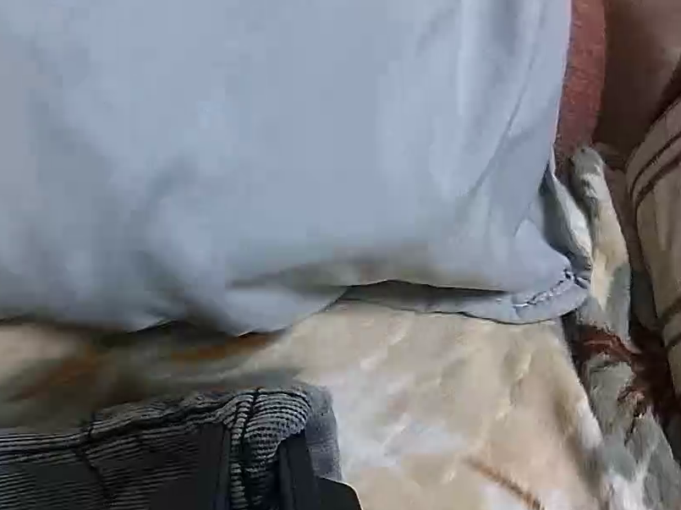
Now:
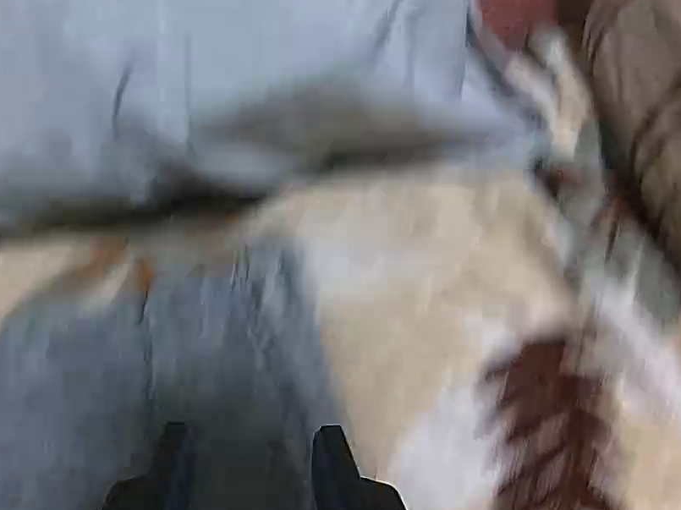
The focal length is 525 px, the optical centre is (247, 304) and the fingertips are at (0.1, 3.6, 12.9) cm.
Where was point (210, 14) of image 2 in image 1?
[269, 129]
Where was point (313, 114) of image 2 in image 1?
[371, 266]
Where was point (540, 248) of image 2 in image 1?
[567, 429]
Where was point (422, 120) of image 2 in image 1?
[483, 279]
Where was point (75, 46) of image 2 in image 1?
[84, 125]
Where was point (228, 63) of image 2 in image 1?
[281, 200]
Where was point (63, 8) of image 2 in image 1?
[76, 66]
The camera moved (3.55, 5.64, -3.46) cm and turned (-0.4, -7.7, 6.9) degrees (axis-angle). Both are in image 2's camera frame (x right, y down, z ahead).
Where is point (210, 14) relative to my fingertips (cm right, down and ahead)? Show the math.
Match in image 1: (269, 129)
Lens distortion: noticeable, but triangulation still works here
With the camera's turn undone = (269, 129) rotated by (0.4, 7.7, -6.9) degrees = (319, 117)
Disparity in x = 319 - 210 = 109 px
Pixels from centre = 319 - 247 = 72 px
Depth = (focal length * move right - pixels from centre * move ahead) / disparity = (525 * 3.55 - 72 * (-3.46)) / 109 = (1863.75 - (-249.12)) / 109 = 2112.87 / 109 = 19.4 cm
Right of the camera ≈ -1.5 cm
Down from the camera ≈ -12.1 cm
Offset = (right, down, depth) - fingertips = (-1.5, -12.1, 19.4) - (0.1, 3.6, 12.9) = (-1.6, -15.7, 6.5) cm
Would closing now pinch that exact spot? no
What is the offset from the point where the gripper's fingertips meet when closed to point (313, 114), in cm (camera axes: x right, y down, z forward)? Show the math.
Match in image 1: (371, 266)
Lens distortion: small
With the camera's turn undone = (371, 266) rotated by (0.4, 7.7, -6.9) degrees = (442, 241)
Disparity in x = 442 - 313 = 129 px
Pixels from centre = 442 - 247 = 195 px
Depth = (focal length * move right - pixels from centre * move ahead) / disparity = (525 * 3.55 - 195 * (-3.46)) / 129 = (1863.75 - (-674.7)) / 129 = 2538.45 / 129 = 19.7 cm
Right of the camera ≈ 2.6 cm
Down from the camera ≈ -7.5 cm
Offset = (right, down, depth) - fingertips = (2.6, -7.5, 19.7) - (0.1, 3.6, 12.9) = (2.5, -11.1, 6.8) cm
Would closing now pinch that exact spot? no
